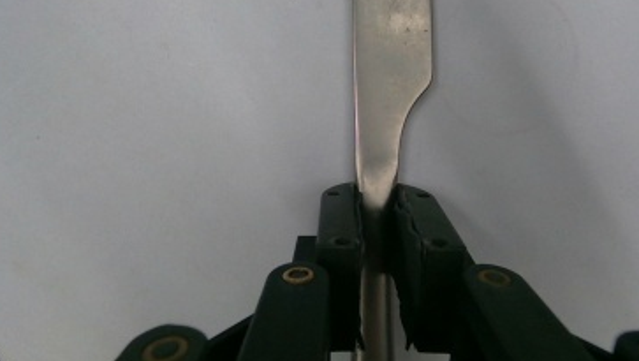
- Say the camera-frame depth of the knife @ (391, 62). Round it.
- About 9 centimetres.
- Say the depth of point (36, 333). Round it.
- About 12 centimetres.
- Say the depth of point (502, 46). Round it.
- About 10 centimetres.
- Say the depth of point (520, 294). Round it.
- About 6 centimetres.
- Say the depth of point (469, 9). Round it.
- About 10 centimetres.
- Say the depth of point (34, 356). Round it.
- About 12 centimetres.
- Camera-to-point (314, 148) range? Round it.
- Close to 11 centimetres.
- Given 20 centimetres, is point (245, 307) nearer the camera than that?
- yes
